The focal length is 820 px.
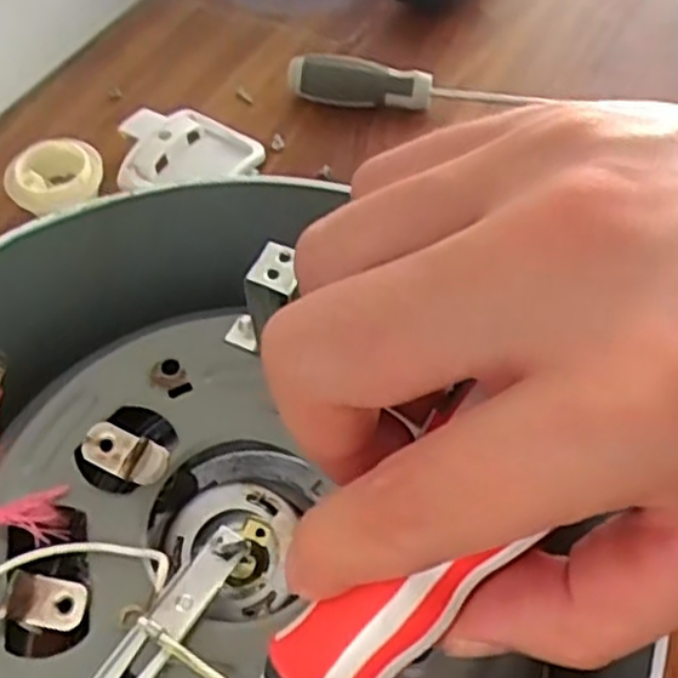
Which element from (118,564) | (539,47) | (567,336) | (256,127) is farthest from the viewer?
(539,47)

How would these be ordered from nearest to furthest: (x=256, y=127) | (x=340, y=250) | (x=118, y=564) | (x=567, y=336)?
(x=567, y=336)
(x=340, y=250)
(x=118, y=564)
(x=256, y=127)

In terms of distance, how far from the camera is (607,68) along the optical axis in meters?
0.552

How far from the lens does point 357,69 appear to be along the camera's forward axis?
50.5cm

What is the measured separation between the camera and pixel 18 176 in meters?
0.462

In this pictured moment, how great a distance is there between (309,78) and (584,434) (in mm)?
437

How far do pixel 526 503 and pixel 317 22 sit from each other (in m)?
0.554

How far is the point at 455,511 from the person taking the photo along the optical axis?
131 mm

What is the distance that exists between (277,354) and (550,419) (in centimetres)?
4.9

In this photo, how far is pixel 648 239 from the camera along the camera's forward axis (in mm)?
121

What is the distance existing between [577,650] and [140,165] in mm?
397

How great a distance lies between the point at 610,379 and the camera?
0.380 feet

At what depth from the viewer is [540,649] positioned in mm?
158

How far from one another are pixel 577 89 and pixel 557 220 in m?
0.500

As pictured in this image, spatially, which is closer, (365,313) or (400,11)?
(365,313)

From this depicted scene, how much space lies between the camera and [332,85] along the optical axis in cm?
51.3

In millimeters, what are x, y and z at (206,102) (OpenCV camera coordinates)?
(-88, -157, 540)

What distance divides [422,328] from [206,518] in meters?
0.119

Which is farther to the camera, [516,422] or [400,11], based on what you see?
[400,11]

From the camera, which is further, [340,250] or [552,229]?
[340,250]

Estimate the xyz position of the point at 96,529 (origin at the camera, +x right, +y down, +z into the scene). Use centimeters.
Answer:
(-6.3, 4.9, 21.3)

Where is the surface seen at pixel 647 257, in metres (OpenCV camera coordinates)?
(0.045, -0.012, 0.120)

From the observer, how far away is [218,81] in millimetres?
557
